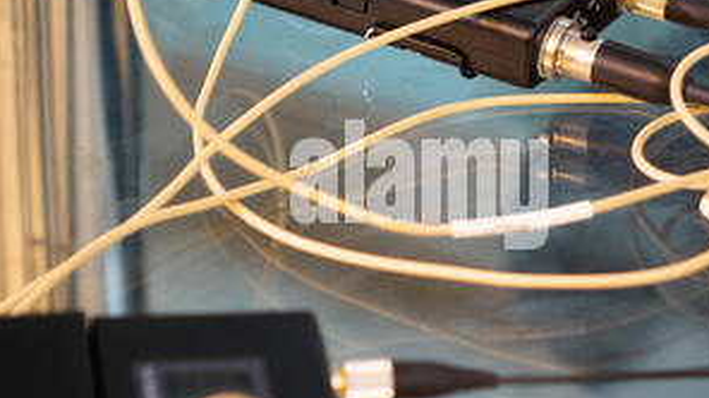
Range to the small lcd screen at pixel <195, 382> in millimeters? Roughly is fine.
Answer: 361 mm
